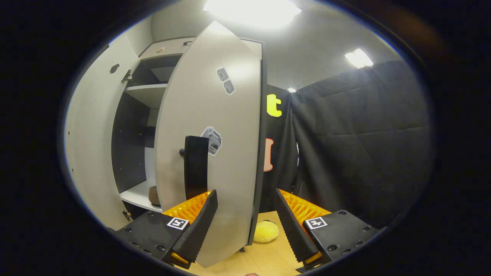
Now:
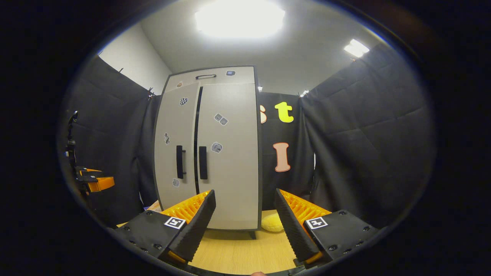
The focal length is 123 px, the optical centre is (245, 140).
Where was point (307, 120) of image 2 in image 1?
[294, 118]
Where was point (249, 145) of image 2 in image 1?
[251, 141]
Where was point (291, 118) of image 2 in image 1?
[279, 112]
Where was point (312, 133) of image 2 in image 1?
[298, 132]
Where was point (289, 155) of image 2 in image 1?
[272, 153]
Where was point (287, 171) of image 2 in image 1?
[269, 171]
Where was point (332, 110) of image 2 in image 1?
[327, 111]
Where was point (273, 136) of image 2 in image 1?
hidden
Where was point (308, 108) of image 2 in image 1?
[298, 105]
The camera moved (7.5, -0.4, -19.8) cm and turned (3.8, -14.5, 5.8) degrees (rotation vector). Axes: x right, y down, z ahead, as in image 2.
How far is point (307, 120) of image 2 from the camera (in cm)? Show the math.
Match in image 1: (294, 118)
Lens distortion: too large to triangulate
Depth by eye ≈ 123.5 cm
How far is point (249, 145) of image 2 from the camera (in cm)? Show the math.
Match in image 1: (251, 141)
Lens distortion: small
With the camera's turn undone = (251, 141) rotated by (-3.8, 14.5, -5.8) degrees = (284, 147)
Disparity in x = 284 − 249 = 35 px
Pixels from centre = 284 − 245 = 39 px
Depth = (focal length × move right − pixels from centre × move ahead) ÷ disparity = (123 × 7.5 − 39 × (-19.8)) ÷ 35 = (922.5 − (-772.2)) ÷ 35 = 1694.7 ÷ 35 = 48.4 cm
